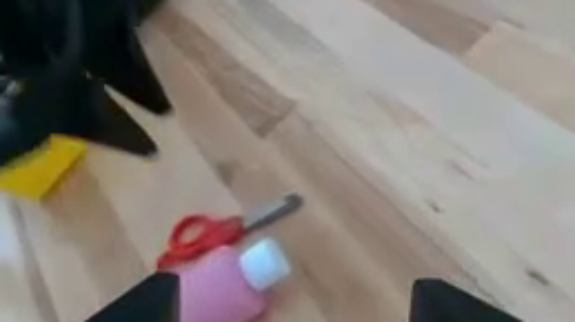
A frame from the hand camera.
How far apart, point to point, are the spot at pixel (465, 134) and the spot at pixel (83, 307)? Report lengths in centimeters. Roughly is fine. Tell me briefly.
32 centimeters

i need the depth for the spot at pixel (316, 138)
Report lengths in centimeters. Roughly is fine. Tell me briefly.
Estimated at 52 centimeters.

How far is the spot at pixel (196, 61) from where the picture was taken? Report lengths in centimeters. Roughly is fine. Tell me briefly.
It's about 66 centimeters away.

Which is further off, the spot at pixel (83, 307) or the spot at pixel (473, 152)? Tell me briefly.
The spot at pixel (83, 307) lies farther out.

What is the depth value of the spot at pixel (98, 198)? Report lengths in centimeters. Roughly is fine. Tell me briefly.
Roughly 63 centimeters.

